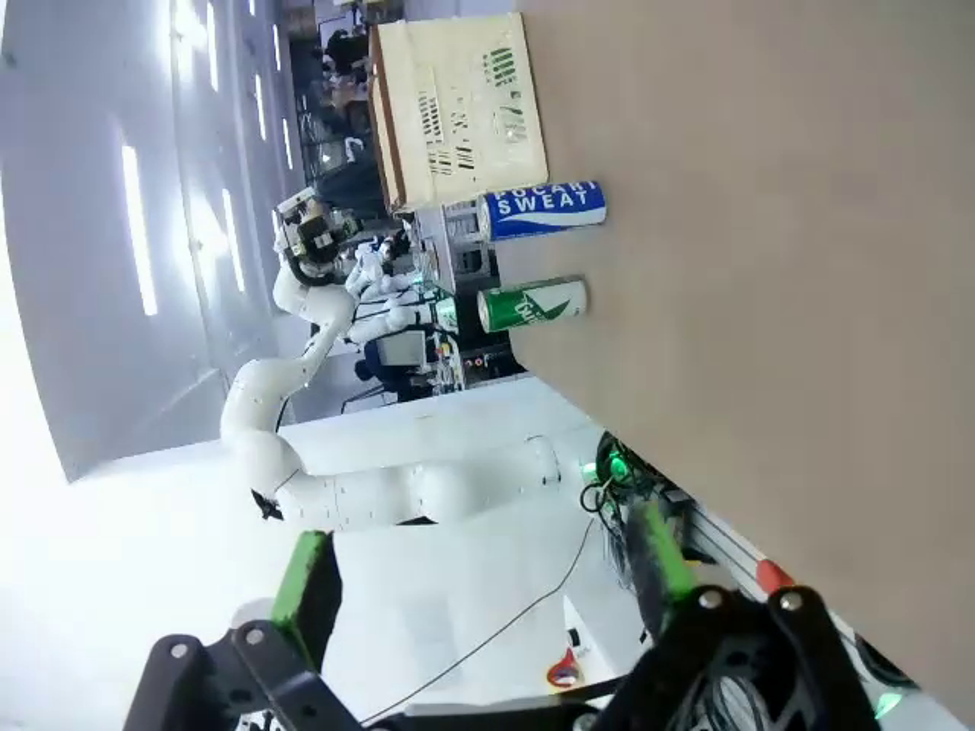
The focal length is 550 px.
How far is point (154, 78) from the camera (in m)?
2.871
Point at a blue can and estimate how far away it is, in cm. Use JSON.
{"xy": [543, 209], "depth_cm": 55.3}
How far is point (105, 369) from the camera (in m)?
2.243
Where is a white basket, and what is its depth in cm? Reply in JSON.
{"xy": [459, 130], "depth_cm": 67.0}
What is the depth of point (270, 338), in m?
5.309
